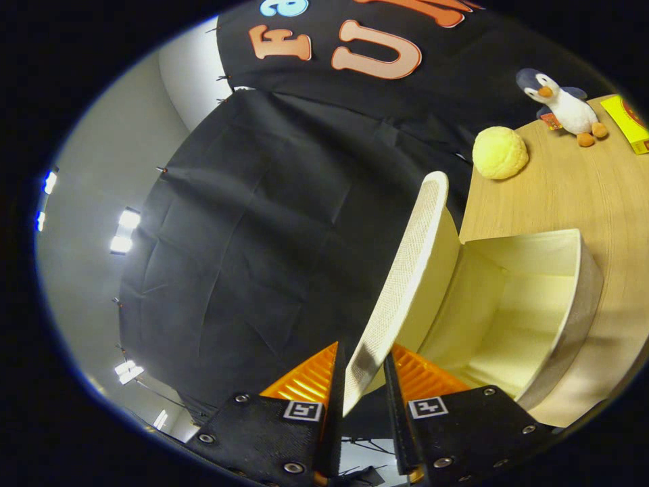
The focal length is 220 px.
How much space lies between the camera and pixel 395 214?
2.867 ft

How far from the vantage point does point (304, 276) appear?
2.561 ft

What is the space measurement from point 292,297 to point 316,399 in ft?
2.311

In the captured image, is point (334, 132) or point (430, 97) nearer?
point (430, 97)

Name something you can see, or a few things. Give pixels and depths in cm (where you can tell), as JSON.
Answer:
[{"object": "storage box", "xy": [528, 318], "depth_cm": 22.8}, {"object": "wooden tabletop", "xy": [602, 203]}]

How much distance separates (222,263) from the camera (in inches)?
29.46

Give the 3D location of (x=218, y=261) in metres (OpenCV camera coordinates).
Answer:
(-0.391, 0.070, 0.747)

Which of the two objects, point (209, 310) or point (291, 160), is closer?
point (209, 310)

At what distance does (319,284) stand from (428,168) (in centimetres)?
74.6

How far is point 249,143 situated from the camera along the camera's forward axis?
0.863 metres

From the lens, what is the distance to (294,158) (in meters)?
0.873

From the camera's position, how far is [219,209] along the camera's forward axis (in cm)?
78.4

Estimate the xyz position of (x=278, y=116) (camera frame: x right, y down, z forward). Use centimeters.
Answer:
(-24.5, -68.7, 87.2)

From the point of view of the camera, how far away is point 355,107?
33.70 inches

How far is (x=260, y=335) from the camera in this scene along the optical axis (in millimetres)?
716

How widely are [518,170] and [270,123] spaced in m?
1.011

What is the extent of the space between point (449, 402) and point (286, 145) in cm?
102.5
